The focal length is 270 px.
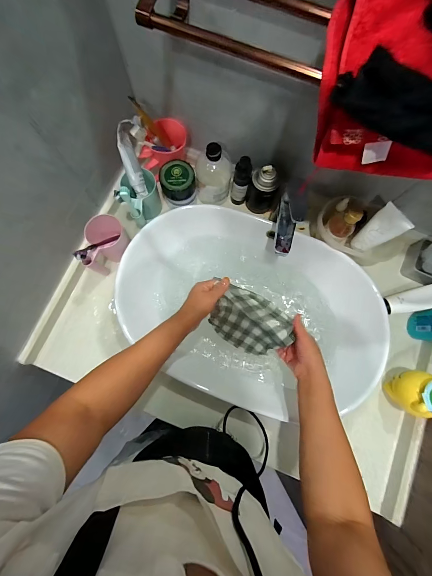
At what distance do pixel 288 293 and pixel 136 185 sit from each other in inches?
16.83

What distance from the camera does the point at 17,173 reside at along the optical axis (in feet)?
1.27

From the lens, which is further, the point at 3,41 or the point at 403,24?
the point at 3,41

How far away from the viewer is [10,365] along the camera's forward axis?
53.3 centimetres

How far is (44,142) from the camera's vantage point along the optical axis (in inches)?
16.14

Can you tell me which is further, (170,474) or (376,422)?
(376,422)

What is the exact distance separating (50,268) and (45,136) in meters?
0.24

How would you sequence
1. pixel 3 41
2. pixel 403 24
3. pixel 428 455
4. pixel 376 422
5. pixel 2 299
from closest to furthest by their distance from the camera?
1. pixel 403 24
2. pixel 3 41
3. pixel 2 299
4. pixel 428 455
5. pixel 376 422

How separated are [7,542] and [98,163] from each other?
0.57 metres

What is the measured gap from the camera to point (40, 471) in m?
0.22

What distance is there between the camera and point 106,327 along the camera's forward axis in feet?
1.96

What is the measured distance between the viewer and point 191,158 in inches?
26.13

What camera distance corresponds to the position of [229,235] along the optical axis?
2.091 feet

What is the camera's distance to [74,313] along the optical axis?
23.66 inches

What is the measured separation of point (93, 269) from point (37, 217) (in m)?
0.18

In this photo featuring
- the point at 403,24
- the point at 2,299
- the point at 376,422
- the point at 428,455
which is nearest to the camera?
the point at 403,24

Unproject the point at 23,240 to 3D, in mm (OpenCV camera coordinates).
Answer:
(-323, -80, 450)

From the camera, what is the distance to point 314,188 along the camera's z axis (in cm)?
63.9

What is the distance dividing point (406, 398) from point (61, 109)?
784 millimetres

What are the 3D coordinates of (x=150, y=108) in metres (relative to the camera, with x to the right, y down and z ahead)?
(-0.147, -0.402, 0.597)

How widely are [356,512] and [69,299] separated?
63.0cm

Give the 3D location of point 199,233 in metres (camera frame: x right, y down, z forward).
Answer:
(-0.040, -0.129, 0.631)

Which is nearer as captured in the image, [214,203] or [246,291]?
[246,291]
